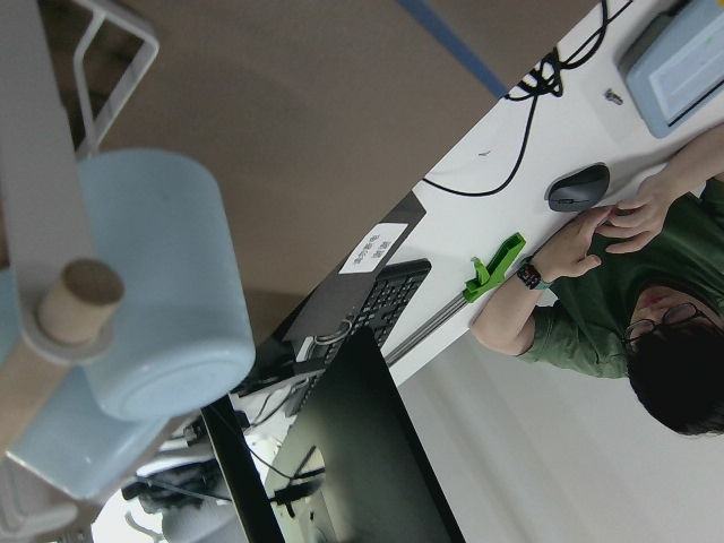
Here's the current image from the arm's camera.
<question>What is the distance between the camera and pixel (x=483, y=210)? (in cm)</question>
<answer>About 75.3 centimeters.</answer>
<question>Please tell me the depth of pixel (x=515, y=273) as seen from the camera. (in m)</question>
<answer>About 0.999 meters.</answer>
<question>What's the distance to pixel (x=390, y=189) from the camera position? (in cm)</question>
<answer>About 43.3 centimeters.</answer>
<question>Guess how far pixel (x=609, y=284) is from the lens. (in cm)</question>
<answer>About 109.7 centimeters.</answer>
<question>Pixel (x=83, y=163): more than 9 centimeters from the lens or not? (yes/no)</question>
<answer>Yes.</answer>
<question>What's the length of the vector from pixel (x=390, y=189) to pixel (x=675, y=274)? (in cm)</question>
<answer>About 85.8 centimeters.</answer>
